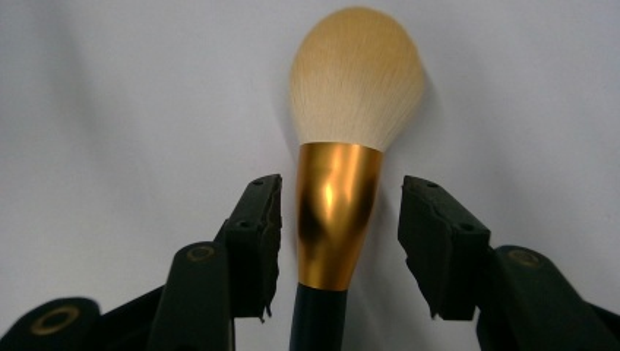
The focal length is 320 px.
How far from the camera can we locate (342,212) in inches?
3.92

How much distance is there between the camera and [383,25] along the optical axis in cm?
10.4

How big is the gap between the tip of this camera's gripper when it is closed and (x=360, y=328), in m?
0.049

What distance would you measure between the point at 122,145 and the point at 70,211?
0.033m

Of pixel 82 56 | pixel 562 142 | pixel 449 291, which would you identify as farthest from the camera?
pixel 82 56

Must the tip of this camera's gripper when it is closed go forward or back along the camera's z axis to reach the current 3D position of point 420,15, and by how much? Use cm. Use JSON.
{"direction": "forward", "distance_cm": 2.4}

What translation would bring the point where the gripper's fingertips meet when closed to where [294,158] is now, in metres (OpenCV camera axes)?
(-0.015, -0.013, 0.015)

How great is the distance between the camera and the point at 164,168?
0.425 ft

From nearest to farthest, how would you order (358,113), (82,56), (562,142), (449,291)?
(449,291), (358,113), (562,142), (82,56)

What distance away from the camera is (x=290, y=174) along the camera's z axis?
4.95 inches

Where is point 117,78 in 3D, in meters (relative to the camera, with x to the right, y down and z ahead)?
(-0.085, -0.043, 0.140)

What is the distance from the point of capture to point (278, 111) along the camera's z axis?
0.131 meters

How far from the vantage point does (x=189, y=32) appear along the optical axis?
14.2cm

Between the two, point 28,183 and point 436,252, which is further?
point 28,183

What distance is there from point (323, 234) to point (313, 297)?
0.071 feet

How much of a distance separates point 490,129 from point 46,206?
182mm

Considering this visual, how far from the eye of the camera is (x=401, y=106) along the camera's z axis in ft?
0.327

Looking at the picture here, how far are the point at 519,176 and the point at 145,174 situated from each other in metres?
0.147

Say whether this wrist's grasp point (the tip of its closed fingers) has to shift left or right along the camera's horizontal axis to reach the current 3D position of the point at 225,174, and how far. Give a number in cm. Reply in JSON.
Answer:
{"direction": "left", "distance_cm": 4.2}

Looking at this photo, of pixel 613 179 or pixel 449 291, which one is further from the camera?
pixel 613 179

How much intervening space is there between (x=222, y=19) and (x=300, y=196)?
0.094 m

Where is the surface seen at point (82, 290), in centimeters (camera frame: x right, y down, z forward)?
(-8.8, 4.4, 12.2)

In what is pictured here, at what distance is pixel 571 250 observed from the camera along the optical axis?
0.371 feet

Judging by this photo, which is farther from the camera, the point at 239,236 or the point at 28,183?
the point at 28,183

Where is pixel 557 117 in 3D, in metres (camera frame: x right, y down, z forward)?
(0.097, -0.023, 0.123)

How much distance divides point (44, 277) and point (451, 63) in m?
0.184

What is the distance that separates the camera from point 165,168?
5.10 inches
